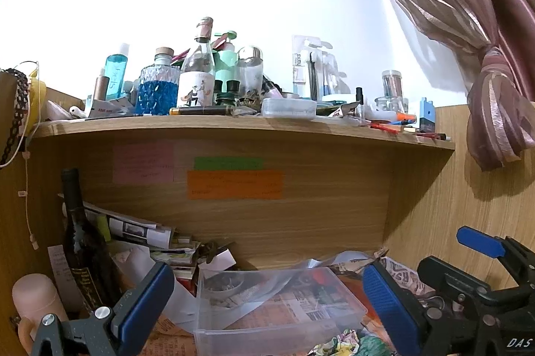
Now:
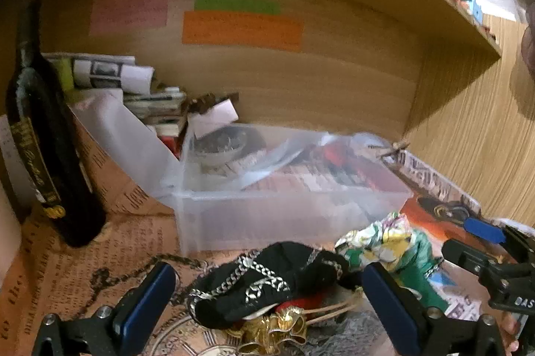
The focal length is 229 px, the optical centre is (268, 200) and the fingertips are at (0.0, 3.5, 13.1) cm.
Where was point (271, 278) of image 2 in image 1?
out of view
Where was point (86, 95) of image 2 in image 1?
[122, 248]
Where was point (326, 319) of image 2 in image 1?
out of view
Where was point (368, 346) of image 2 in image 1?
out of view
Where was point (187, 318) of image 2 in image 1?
out of view
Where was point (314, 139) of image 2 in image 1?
[301, 267]
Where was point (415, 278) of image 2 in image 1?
out of view
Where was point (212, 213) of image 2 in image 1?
[220, 337]
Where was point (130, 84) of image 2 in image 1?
[153, 242]
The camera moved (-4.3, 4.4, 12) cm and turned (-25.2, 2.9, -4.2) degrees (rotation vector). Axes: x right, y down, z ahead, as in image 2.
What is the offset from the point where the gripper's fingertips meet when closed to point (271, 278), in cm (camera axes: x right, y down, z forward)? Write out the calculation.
In image 1: out of view, so can't triangulate
Depth ≈ 12.7 cm
Right of the camera ≈ 0.2 cm
Down from the camera ≈ 4.5 cm
Offset = (right, down, depth) − fingertips = (0.2, 4.5, 12.7) − (0.0, 3.5, 13.1) = (0.2, 1.0, -0.4) cm
Between the fingers? yes
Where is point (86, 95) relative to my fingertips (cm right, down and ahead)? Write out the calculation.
In image 1: (122, 248)
Lens distortion: too large to triangulate
Depth ≈ 17.9 cm
Right of the camera ≈ -21.0 cm
Down from the camera ≈ -12.1 cm
Offset = (right, down, depth) − fingertips = (-21.0, -12.1, 17.9) − (0.0, 3.5, 13.1) = (-21.0, -15.6, 4.8) cm
Between the fingers? no
